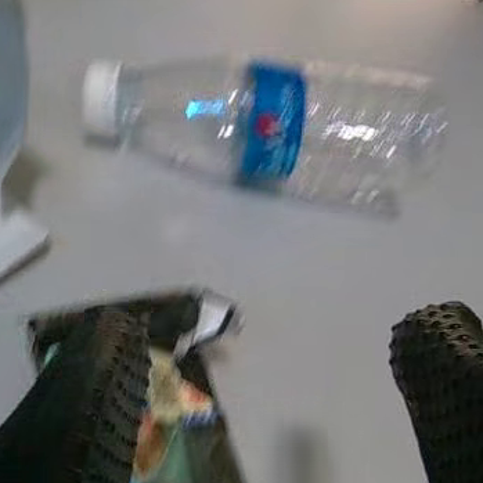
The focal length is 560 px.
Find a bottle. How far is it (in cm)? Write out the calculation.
Pixel: (324, 132)
Edges: (83, 89), (436, 150)
Size in pixels = √((436 - 83)² + (150 - 89)²) = 358 px
Real size ≈ 16.0 cm
Depth = focal length · real size / size in pixels = 560 · 16.0 / 358 = 25.0 cm
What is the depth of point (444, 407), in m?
0.084
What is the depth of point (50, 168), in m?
0.226
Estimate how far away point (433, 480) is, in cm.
8.6
